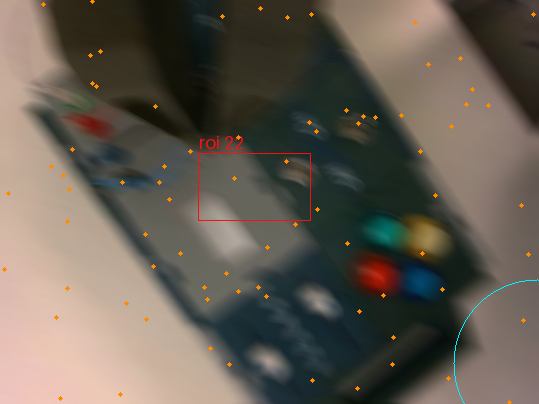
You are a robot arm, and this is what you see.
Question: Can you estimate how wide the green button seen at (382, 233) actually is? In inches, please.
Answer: 1.0 in

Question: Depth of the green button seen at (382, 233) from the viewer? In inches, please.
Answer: 10.4 in

